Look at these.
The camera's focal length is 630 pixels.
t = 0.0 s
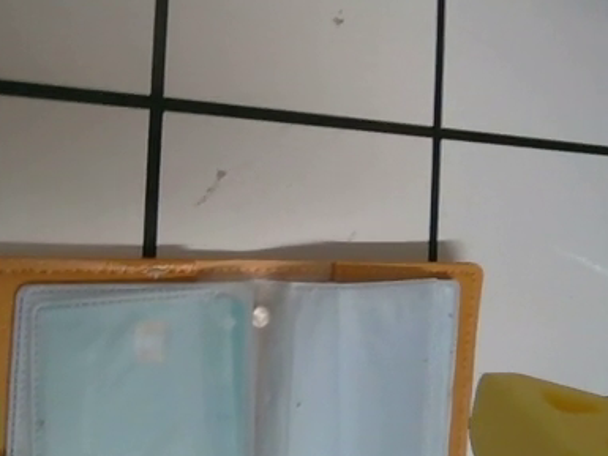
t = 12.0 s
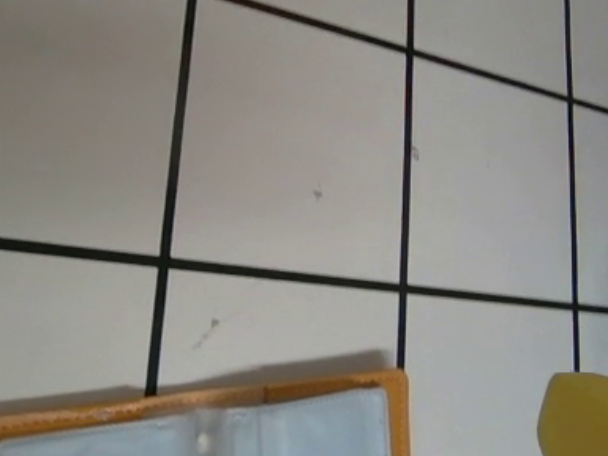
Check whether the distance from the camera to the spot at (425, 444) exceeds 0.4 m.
No.
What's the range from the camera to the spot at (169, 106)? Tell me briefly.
Maybe 0.210 m.
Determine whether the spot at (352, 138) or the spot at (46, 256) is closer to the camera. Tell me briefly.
The spot at (46, 256) is nearer.
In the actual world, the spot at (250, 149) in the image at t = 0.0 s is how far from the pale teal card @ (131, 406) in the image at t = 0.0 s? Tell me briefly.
They're about 0.077 m apart.
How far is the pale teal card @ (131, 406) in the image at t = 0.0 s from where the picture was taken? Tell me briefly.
Estimated at 0.160 m.
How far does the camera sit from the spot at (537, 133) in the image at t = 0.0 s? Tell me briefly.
Maybe 0.243 m.
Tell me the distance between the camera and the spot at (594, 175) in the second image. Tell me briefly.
About 0.323 m from the camera.
